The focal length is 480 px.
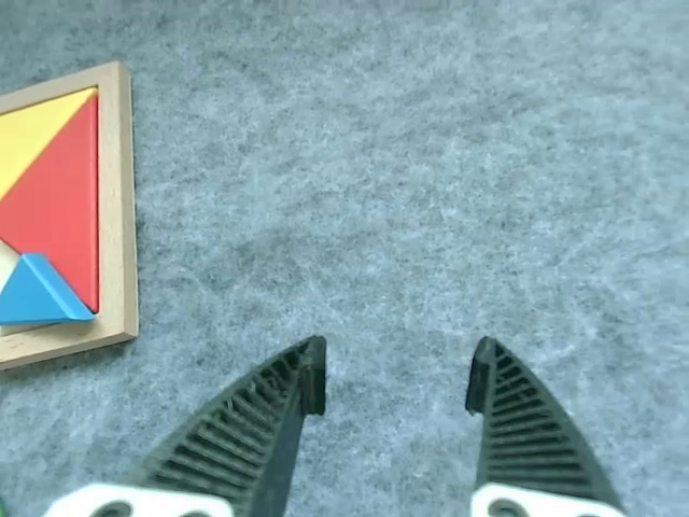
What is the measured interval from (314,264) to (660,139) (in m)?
0.12

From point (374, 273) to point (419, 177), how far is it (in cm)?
3.8

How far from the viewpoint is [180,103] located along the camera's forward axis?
0.666 feet

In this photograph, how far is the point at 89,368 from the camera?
0.556ft

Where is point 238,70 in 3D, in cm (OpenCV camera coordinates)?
(-4.9, -7.9, 20.3)

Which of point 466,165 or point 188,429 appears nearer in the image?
point 188,429

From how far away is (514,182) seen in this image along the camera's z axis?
0.16 meters

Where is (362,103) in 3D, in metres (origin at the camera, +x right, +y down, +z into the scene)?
(0.002, -0.059, 0.186)

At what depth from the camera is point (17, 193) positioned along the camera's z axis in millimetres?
189

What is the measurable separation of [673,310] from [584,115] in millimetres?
71

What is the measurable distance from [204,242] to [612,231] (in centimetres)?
13.8

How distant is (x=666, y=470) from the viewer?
0.13 metres

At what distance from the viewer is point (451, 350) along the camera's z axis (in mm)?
149

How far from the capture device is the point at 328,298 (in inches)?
6.36

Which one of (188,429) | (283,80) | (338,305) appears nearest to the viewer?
(188,429)

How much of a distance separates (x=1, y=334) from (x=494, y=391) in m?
0.17

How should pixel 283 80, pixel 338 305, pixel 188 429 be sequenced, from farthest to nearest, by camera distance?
pixel 283 80
pixel 338 305
pixel 188 429

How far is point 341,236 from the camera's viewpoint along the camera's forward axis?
168 millimetres

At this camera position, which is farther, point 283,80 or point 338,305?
point 283,80

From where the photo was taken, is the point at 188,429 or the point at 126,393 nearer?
the point at 188,429

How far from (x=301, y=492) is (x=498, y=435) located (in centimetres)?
7.7

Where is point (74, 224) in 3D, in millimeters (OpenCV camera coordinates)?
(-104, -13, 179)

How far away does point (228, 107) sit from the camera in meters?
0.20
